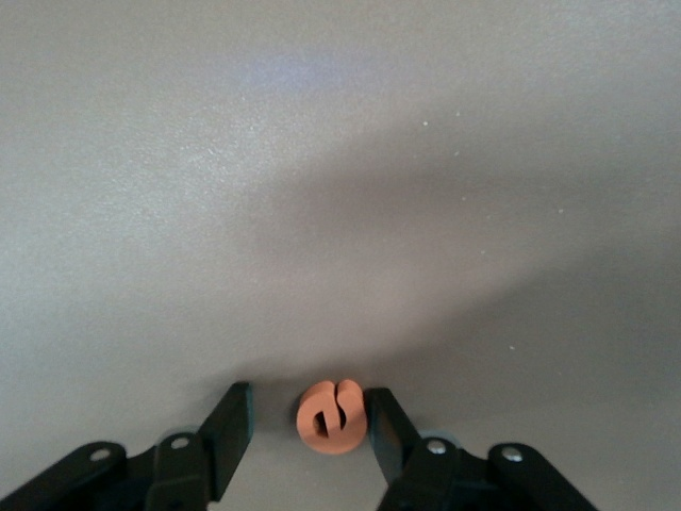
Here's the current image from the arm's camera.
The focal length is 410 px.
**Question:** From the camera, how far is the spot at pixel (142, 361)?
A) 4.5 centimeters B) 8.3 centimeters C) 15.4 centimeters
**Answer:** C) 15.4 centimeters

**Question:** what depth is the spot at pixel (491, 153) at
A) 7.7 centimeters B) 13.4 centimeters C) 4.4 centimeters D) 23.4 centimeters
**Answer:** B) 13.4 centimeters

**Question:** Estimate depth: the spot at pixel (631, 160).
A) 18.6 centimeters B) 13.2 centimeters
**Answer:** B) 13.2 centimeters

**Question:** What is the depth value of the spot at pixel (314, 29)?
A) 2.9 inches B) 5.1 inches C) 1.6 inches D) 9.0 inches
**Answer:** B) 5.1 inches

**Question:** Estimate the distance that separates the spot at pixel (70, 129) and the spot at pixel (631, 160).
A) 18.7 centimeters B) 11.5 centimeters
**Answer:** A) 18.7 centimeters

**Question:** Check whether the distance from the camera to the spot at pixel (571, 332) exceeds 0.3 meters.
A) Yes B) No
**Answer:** B) No

